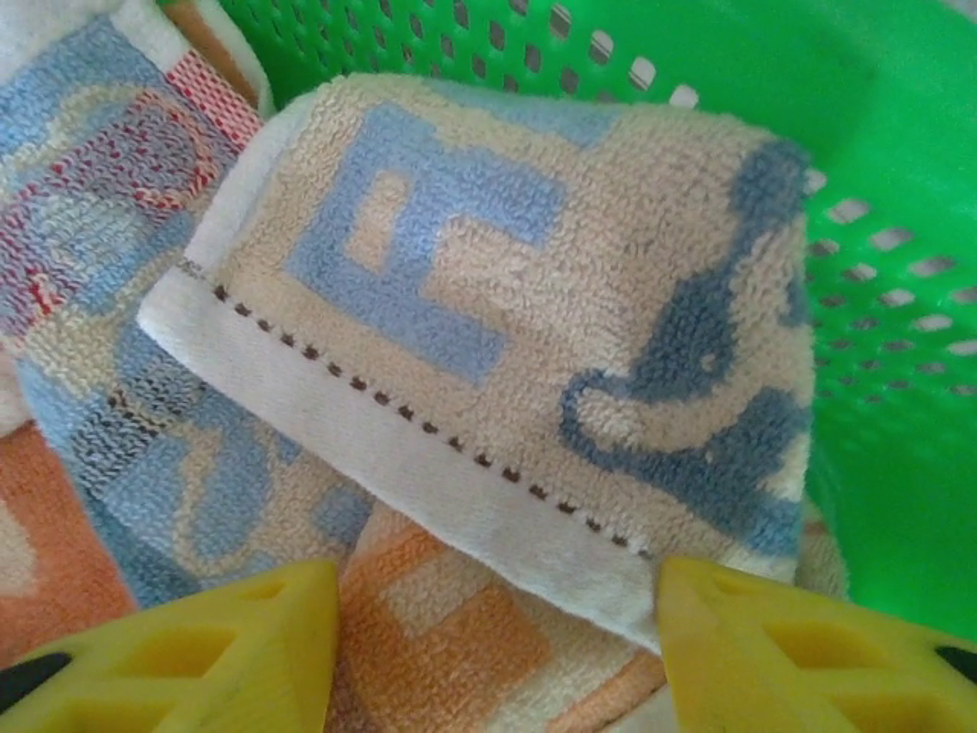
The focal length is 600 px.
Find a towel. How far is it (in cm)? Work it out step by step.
Position in the image: (521, 309)
Opposite edges: (276, 118), (805, 466)
Size in pixels = √((805 − 276)² + (466 − 118)²) = 633 px
Real size ≈ 9.8 cm
Depth = focal length × real size / size in pixels = 600 × 9.8 / 633 = 9.3 cm
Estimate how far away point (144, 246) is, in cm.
11.2
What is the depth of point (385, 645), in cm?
9.1
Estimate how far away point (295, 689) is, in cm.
7.6
